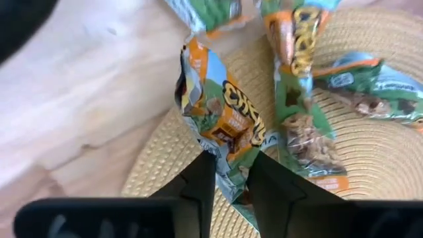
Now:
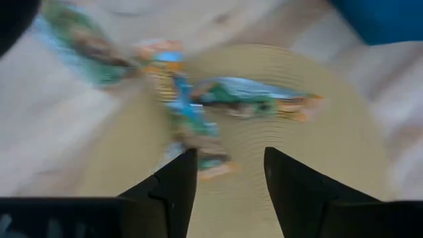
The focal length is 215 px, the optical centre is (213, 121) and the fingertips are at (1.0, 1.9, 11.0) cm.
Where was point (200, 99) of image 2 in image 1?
[330, 81]
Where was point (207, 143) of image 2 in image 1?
[319, 145]
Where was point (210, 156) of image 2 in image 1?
[319, 164]
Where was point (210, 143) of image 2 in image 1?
[323, 146]
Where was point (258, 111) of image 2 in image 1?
[395, 113]
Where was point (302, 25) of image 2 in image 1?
out of view
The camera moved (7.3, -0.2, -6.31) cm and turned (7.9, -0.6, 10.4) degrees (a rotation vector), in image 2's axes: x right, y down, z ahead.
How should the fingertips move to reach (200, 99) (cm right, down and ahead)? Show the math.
In image 1: (330, 81)
Lens distortion: small
With the camera's turn undone = (330, 81) rotated by (-7.9, 0.6, -10.4) degrees = (324, 91)
Disparity in x = 324 - 200 = 124 px
Pixels from centre = 324 - 213 = 111 px
Depth = (focal length × move right - pixels from centre × move ahead) / disparity = (215 × 7.3 - 111 × (-6.31)) / 124 = (1569.5 - (-700.41)) / 124 = 2269.91 / 124 = 18.3 cm
Right of the camera = (x - centre x) × depth / focal length = (200 - 213) × 18.3 / 215 = -1.1 cm
Down from the camera = (y - centre y) × depth / focal length = (99 - 121) × 18.3 / 215 = -1.9 cm
From the fingertips = (right, down, depth) - fingertips = (-1.1, -1.9, 18.3) - (1.0, 1.9, 11.0) = (-2.1, -3.8, 7.3) cm
Would the fingertips close on that exact spot? no
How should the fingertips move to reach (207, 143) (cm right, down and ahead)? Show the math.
In image 1: (319, 145)
Lens distortion: small
With the camera's turn undone = (319, 145) rotated by (-7.9, 0.6, -10.4) degrees = (329, 155)
Disparity in x = 329 - 207 = 122 px
Pixels from centre = 329 - 213 = 116 px
Depth = (focal length × move right - pixels from centre × move ahead) / disparity = (215 × 7.3 - 116 × (-6.31)) / 122 = (1569.5 - (-731.96)) / 122 = 2301.46 / 122 = 18.9 cm
Right of the camera = (x - centre x) × depth / focal length = (207 - 213) × 18.9 / 215 = -0.5 cm
Down from the camera = (y - centre y) × depth / focal length = (143 - 121) × 18.9 / 215 = 1.9 cm
From the fingertips = (right, down, depth) - fingertips = (-0.5, 1.9, 18.9) - (1.0, 1.9, 11.0) = (-1.5, 0.0, 7.9) cm
Would the fingertips close on that exact spot? no
